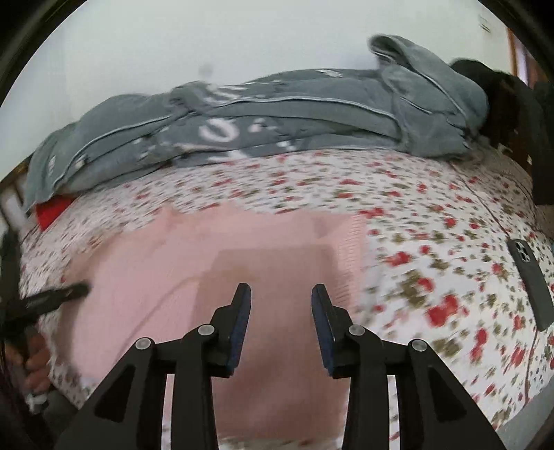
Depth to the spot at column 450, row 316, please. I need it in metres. Roughly 0.137m.
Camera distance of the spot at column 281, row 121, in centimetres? Roughly 45.7cm.
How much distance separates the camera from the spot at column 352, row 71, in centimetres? 57.8cm from the camera.
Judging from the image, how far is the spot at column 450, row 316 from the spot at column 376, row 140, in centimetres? 46.1cm
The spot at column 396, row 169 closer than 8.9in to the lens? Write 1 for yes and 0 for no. 0
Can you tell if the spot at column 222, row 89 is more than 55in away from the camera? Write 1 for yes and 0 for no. 0
